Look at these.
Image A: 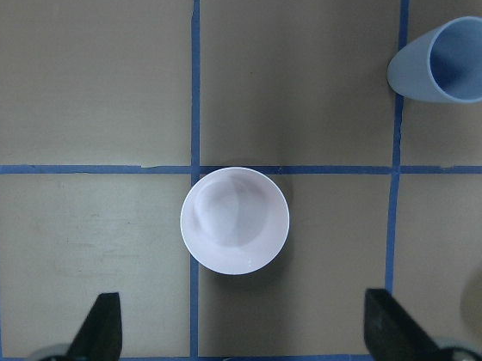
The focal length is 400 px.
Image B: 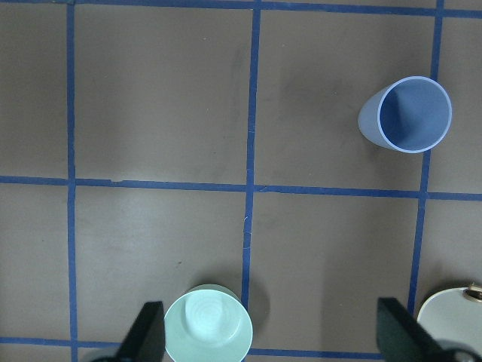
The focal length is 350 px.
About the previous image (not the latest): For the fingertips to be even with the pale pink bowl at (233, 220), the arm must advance 311 mm.
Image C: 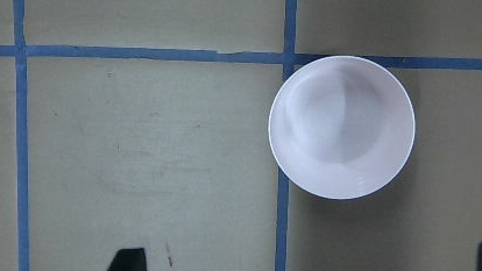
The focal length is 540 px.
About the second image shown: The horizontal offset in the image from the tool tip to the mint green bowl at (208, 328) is 61 mm left.
